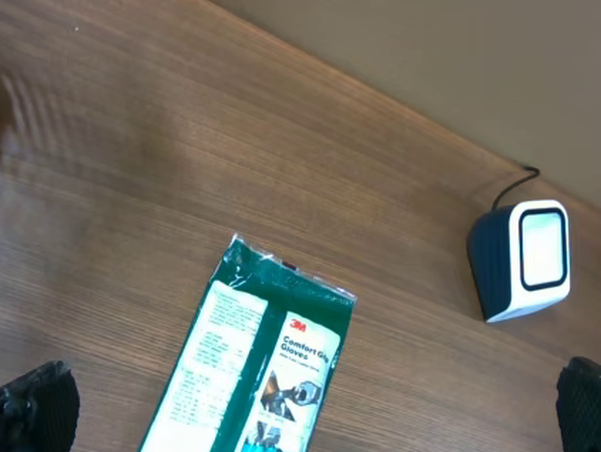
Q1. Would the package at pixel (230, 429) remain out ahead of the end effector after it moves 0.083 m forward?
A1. Yes.

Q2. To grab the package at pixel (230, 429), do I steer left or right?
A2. Left.

